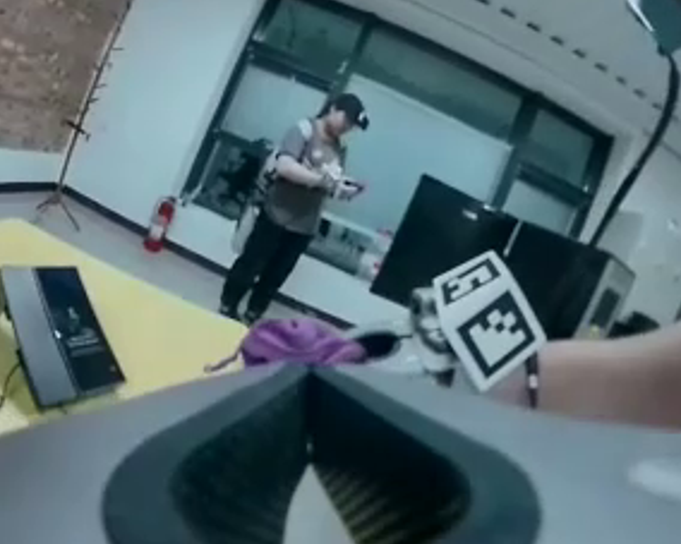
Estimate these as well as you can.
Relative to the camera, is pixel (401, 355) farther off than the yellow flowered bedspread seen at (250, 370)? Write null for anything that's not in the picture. null
What is the depth value of the phone seen at (61, 334)? Use a full sentence. Write null for anything that's not in the picture. The distance between the lens and the phone seen at (61, 334) is 1.2 feet.
